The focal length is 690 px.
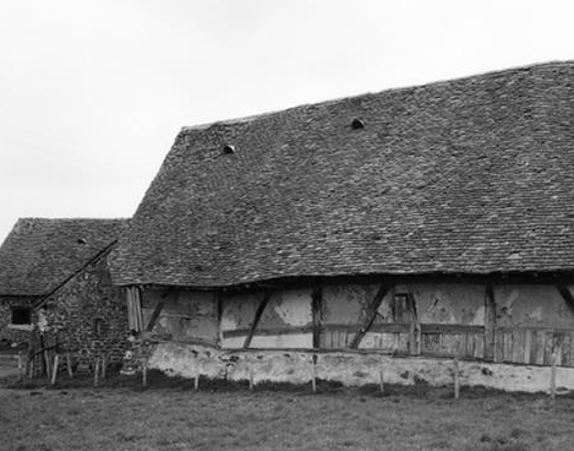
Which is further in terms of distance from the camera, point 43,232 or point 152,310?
point 43,232

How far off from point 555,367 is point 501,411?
2.01 meters

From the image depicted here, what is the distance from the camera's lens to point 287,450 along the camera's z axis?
10997 millimetres

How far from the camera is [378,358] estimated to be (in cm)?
1607

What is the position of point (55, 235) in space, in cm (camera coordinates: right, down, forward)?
(-1107, 46, 3435)

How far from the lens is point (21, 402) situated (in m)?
17.5

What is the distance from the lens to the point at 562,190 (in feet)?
49.3

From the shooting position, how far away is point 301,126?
2337cm

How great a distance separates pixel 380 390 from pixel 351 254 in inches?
126

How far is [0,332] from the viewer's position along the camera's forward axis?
3215 centimetres

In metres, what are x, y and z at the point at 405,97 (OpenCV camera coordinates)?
(3.77, -4.06, 21.53)

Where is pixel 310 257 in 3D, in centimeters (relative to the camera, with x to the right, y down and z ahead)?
(59, 80, 1726)

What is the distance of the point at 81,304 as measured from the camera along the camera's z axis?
24392 millimetres

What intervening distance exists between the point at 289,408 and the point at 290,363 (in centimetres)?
326

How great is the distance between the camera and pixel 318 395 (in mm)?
15876

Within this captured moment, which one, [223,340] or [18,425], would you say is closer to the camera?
[18,425]

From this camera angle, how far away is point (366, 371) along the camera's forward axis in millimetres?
16255

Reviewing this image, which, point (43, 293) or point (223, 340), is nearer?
point (223, 340)

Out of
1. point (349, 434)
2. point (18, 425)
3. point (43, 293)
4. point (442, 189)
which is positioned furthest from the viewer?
point (43, 293)

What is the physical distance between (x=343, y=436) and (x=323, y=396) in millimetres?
4155

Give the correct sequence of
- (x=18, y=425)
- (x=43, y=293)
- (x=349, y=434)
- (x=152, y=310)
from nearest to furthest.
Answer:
(x=349, y=434) → (x=18, y=425) → (x=152, y=310) → (x=43, y=293)

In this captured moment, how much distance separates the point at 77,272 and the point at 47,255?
9447 millimetres

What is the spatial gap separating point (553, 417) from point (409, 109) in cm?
1158
